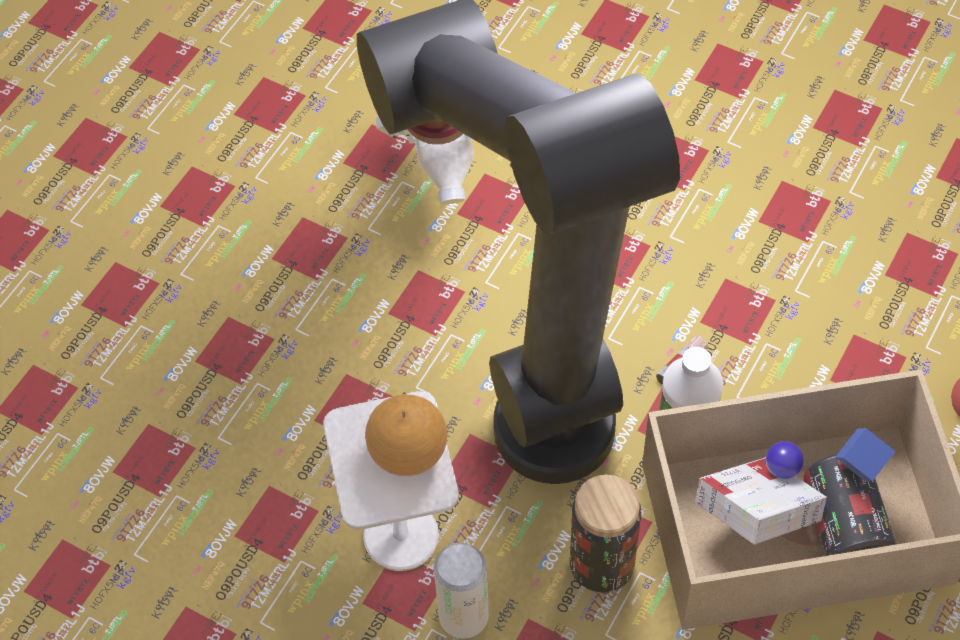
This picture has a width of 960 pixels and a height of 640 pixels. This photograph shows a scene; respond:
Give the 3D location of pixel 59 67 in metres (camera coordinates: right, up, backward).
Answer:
(-0.551, 0.331, -2.280)

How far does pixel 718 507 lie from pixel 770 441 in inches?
5.87

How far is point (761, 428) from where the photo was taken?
191.1cm

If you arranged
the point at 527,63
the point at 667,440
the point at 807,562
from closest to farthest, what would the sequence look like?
the point at 807,562 < the point at 667,440 < the point at 527,63

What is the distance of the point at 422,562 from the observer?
6.192 feet

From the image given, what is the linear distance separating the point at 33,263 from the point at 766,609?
96.6cm

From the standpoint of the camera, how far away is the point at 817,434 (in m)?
1.946

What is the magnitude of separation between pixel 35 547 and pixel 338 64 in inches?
29.51

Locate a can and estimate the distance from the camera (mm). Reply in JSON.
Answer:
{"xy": [848, 509], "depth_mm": 1828}

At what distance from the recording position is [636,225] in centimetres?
212.5

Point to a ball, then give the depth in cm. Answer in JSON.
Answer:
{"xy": [784, 460], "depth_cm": 183.6}

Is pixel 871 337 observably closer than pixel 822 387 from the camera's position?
No

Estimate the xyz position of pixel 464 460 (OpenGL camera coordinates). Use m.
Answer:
(-0.017, -0.158, -1.959)

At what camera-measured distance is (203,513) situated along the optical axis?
6.336 ft

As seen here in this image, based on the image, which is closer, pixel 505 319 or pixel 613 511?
pixel 613 511

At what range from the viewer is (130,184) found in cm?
217.6

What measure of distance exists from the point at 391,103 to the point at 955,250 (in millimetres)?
806

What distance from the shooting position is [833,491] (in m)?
1.844

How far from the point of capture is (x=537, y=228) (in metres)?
1.553
